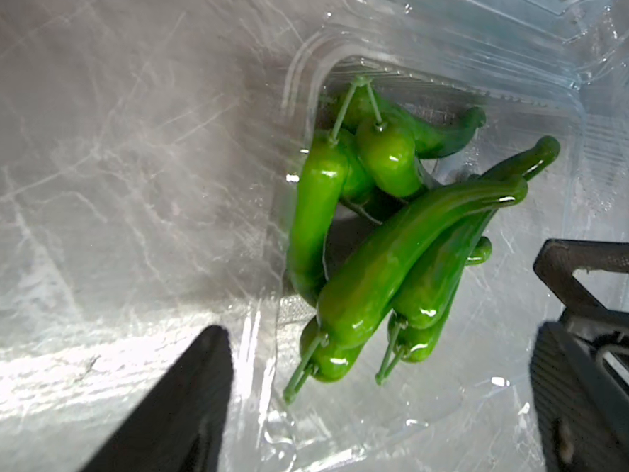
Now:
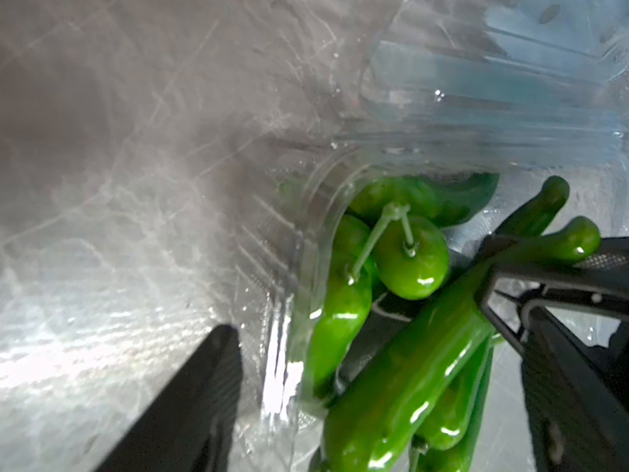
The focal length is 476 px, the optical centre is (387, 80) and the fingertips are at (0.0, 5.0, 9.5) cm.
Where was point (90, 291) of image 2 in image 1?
[86, 235]
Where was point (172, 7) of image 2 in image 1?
[145, 2]
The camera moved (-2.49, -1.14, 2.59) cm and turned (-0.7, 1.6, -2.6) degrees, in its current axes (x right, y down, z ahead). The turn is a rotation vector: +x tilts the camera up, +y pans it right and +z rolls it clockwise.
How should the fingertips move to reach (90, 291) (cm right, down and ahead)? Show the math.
In image 1: (86, 235)
Lens distortion: small
Corrected for the turn = (86, 235) rotated by (0.7, -1.6, 2.6) degrees = (61, 217)
Shift in y = 217 - 291 = -74 px
Pixels from centre = 217 - 80 = 137 px
Depth = (focal length * move down - pixels from centre * move ahead) / shift = (476 * (-1.14) - 137 * 2.59) / (-74) = (-542.64 - 354.83) / (-74) = -897.47 / (-74) = 12.1 cm
Right of the camera ≈ -7.5 cm
Down from the camera ≈ 5.0 cm
Offset = (right, down, depth) - fingertips = (-7.5, 5.0, 12.1) - (0.0, 5.0, 9.5) = (-7.5, 0.0, 2.6) cm
Between the fingers? no
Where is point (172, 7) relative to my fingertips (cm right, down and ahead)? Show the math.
In image 1: (145, 2)
Lens distortion: small
Corrected for the turn = (145, 2) rotated by (0.7, -1.6, 2.6) degrees = (131, -17)
Shift in x = 131 - 172 = -41 px
Pixels from centre = 131 - 387 = -256 px
Depth = (focal length * move right - pixels from centre * move ahead) / shift = (476 * (-2.49) - (-256) * 2.59) / (-41) = (-1185.24 - (-663.04)) / (-41) = -522.2 / (-41) = 12.7 cm
Right of the camera = (x - centre x) * depth / focal length = (172 - 387) * 12.7 / 476 = -5.7 cm
Down from the camera = (y - centre y) * depth / focal length = (7 - 80) * 12.7 / 476 = -1.9 cm
Offset = (right, down, depth) - fingertips = (-5.7, -1.9, 12.7) - (0.0, 5.0, 9.5) = (-5.7, -6.9, 3.2) cm
Between the fingers? no
